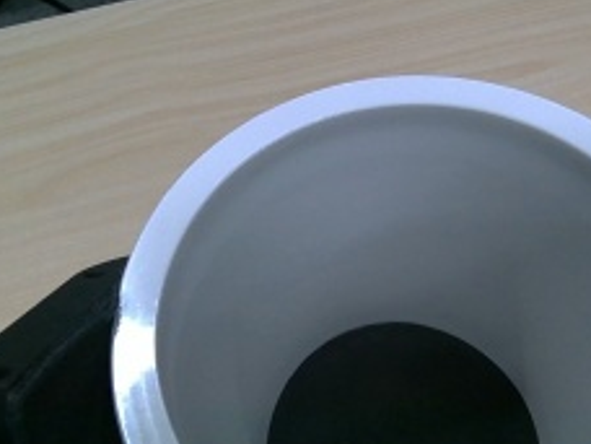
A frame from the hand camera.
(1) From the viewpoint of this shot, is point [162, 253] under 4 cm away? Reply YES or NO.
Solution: NO
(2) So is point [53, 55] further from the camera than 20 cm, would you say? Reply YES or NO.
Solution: YES
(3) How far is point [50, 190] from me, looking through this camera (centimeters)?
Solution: 22.1 cm
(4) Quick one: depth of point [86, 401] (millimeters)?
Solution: 73 mm
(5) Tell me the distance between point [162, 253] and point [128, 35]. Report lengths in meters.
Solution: 0.219 m
